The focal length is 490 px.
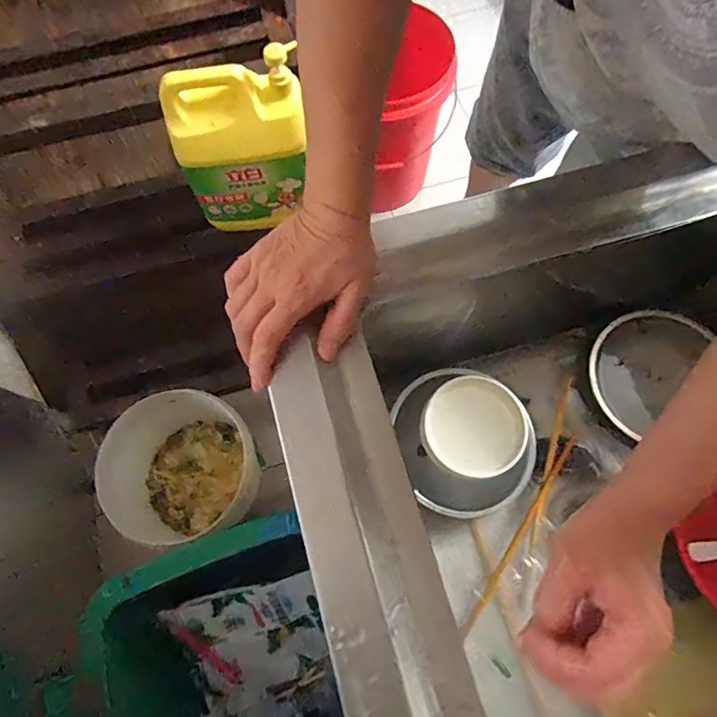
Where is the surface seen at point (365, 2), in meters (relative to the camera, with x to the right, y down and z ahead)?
(0.004, -0.210, 0.282)

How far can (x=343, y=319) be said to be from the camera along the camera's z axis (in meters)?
0.356

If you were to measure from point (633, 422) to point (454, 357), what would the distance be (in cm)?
21.5

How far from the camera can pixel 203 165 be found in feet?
2.307

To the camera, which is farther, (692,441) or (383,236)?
(383,236)

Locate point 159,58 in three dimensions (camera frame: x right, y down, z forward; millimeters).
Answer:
(-341, -513, 807)

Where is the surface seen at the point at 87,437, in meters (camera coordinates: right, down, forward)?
(-0.570, 0.165, 1.020)

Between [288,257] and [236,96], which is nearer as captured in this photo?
[288,257]

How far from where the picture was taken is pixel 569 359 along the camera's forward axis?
63.5 cm

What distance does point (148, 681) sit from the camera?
763 mm

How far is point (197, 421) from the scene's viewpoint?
3.578 ft

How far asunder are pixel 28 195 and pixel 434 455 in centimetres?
88.3

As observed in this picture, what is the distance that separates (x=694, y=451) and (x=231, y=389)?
809 millimetres

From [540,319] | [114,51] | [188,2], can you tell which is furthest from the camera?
[188,2]

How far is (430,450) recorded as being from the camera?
566 mm

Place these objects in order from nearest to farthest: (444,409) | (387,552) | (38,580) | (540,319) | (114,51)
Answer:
1. (387,552)
2. (444,409)
3. (540,319)
4. (114,51)
5. (38,580)

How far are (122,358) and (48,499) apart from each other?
1.075 feet

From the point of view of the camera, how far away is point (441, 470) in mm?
578

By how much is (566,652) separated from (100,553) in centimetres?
107.7

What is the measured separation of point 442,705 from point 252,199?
0.709 metres

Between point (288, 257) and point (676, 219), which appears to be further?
point (676, 219)

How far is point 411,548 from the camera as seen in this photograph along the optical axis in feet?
1.095

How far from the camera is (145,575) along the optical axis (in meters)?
0.626
